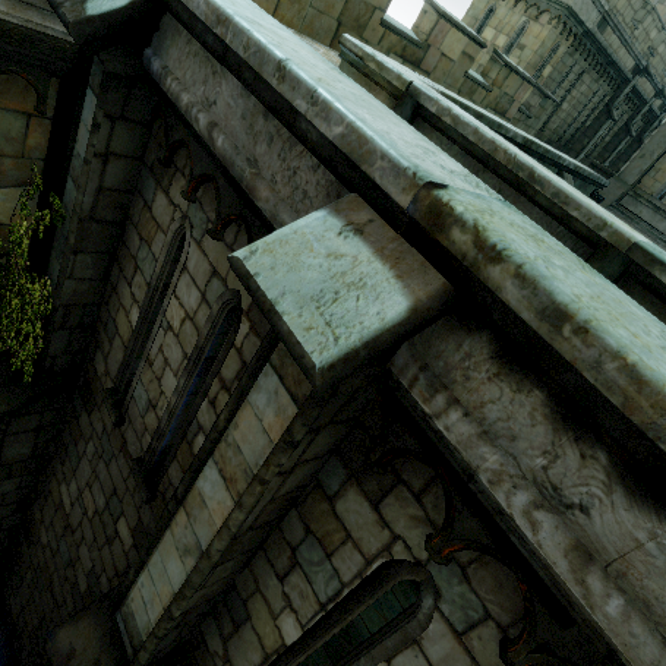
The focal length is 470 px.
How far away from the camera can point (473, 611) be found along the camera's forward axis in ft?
7.82

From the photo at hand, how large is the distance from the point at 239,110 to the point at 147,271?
2.19 m

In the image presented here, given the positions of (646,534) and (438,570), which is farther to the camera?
(438,570)

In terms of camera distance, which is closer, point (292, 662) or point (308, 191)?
point (308, 191)

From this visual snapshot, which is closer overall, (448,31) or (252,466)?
(252,466)

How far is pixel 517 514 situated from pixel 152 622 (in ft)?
11.2

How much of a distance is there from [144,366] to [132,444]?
0.95 m

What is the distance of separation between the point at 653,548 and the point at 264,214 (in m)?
2.45

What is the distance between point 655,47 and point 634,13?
3.89 metres

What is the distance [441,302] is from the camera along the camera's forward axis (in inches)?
75.4

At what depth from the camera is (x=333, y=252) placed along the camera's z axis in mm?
2068

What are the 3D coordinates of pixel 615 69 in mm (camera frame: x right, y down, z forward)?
(11814, -11067, 18860)

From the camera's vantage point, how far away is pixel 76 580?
20.6ft

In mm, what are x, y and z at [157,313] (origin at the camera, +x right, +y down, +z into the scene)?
(-1774, -209, 4741)

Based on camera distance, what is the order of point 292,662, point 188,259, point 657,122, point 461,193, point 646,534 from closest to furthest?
point 646,534 < point 461,193 < point 292,662 < point 188,259 < point 657,122

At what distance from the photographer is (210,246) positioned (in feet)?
12.4

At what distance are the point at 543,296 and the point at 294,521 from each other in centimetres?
241

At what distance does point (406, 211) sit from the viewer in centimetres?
217

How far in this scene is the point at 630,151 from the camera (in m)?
25.5

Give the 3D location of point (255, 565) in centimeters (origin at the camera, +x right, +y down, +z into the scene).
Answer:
(-59, 175, 368)

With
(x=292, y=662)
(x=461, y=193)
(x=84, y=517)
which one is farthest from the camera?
(x=84, y=517)

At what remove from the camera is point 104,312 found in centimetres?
545

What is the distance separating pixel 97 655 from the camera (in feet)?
14.4
